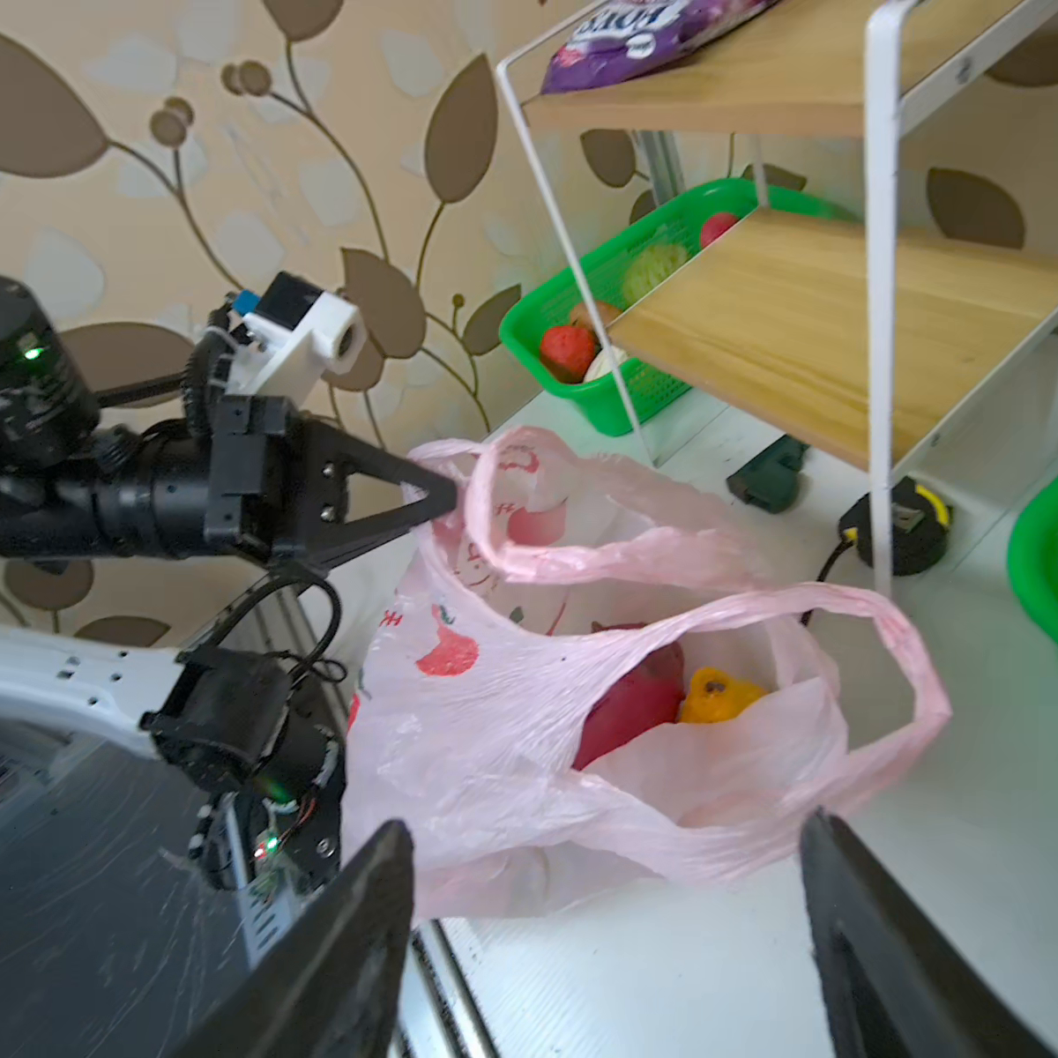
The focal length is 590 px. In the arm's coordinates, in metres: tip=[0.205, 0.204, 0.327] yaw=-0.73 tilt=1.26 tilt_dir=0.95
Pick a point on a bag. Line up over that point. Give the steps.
Bag: at (547, 733)
Spot straight below the gripper: (803, 1049)
Error right in the image ~ -0.064 m
Error up in the image ~ 0.080 m
Image right, in the arm's axes = (cos(yaw), sin(yaw)) = (cos(-0.73), sin(-0.73)) = (0.745, -0.667)
Image up, in the arm's axes = (-sin(yaw), cos(yaw)) = (0.667, 0.745)
Move = error right * image right + error up * image up = -0.064 * (0.745, -0.667) + 0.080 * (0.667, 0.745) = (0.006, 0.102) m
Goal = tip + move = (0.205, 0.204) + (0.006, 0.102) = (0.211, 0.306) m
Length of the move = sqrt(0.006**2 + 0.102**2) = 0.102 m
Lined up already (within 0.02 m)? 0.102 >= 0.02, so no
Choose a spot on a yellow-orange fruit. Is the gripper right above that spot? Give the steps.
Yellow-orange fruit: at (717, 697)
Spot straight below the gripper: (803, 1049)
Error right in the image ~ -0.009 m
Error up in the image ~ 0.153 m
Image right, in the arm's axes = (cos(yaw), sin(yaw)) = (cos(-0.73), sin(-0.73)) = (0.745, -0.667)
Image up, in the arm's axes = (-sin(yaw), cos(yaw)) = (0.667, 0.745)
Move = error right * image right + error up * image up = -0.009 * (0.745, -0.667) + 0.153 * (0.667, 0.745) = (0.095, 0.120) m
Goal = tip + move = (0.205, 0.204) + (0.095, 0.120) = (0.300, 0.324) m
Length of the move = sqrt(0.095**2 + 0.120**2) = 0.153 m
Lined up (within 0.02 m)? 0.153 >= 0.02, so no
